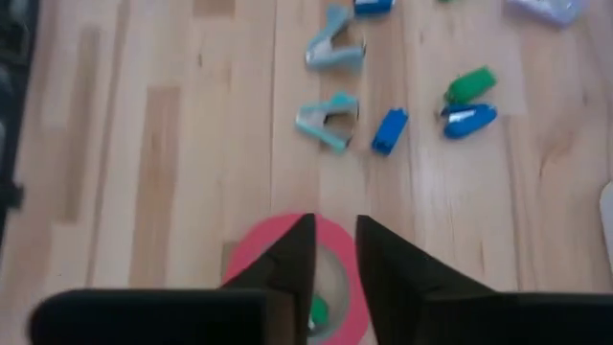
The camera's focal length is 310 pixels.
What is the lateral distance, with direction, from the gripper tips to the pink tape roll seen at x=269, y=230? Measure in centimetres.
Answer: 4.1 cm left
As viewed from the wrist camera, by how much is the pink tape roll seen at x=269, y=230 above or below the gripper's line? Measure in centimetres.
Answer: 7.5 cm down
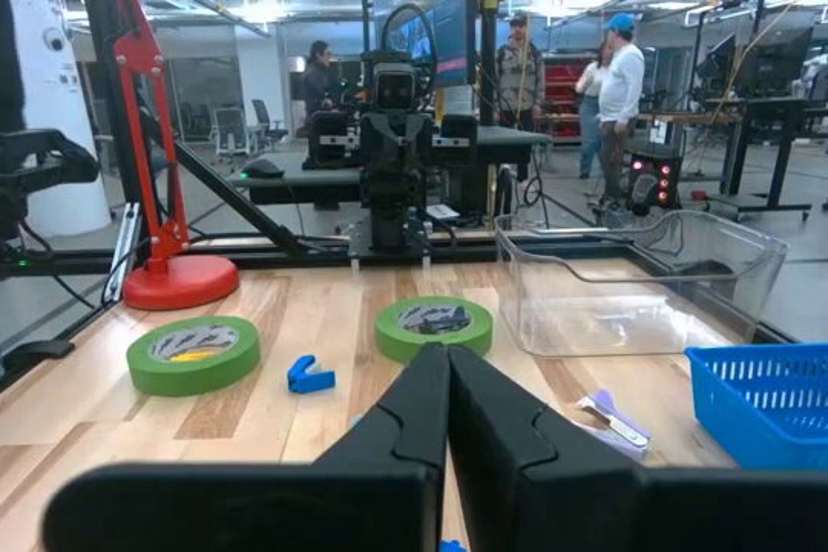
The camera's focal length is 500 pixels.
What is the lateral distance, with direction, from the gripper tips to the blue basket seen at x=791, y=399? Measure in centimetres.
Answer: 29.9 cm right
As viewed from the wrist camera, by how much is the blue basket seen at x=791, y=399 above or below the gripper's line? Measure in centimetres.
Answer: 17.0 cm down
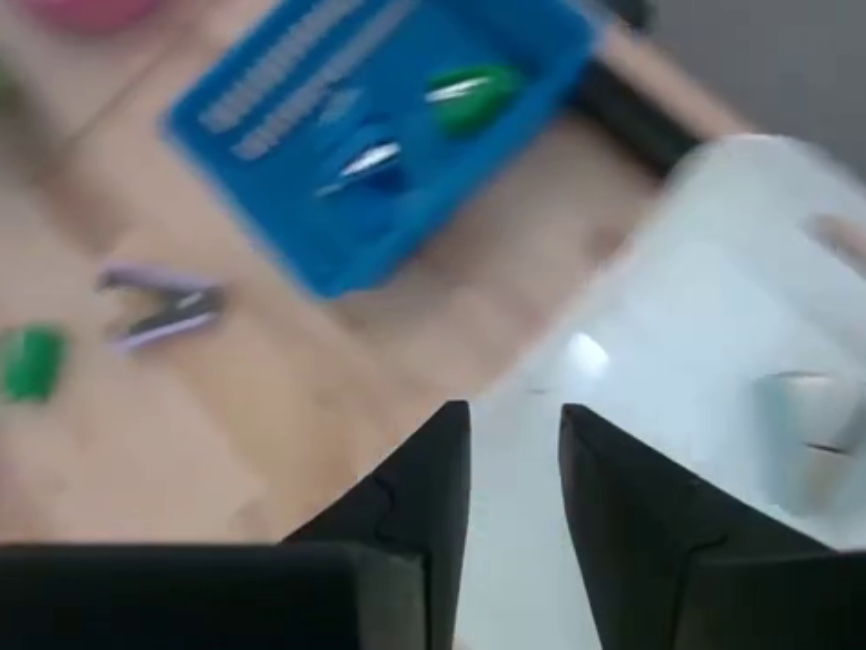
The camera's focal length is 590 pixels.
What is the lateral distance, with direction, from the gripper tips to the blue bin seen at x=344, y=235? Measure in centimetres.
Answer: 6.7 cm left
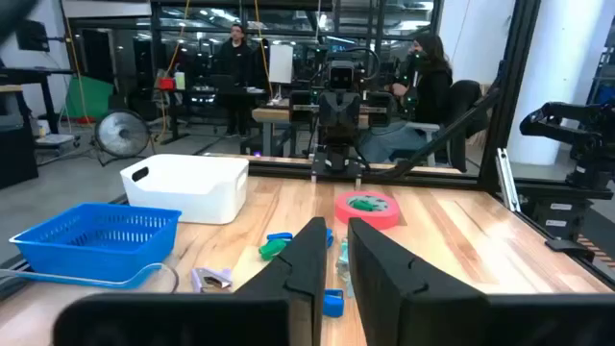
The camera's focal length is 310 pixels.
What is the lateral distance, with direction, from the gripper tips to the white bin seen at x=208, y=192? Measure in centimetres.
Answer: 17.4 cm left
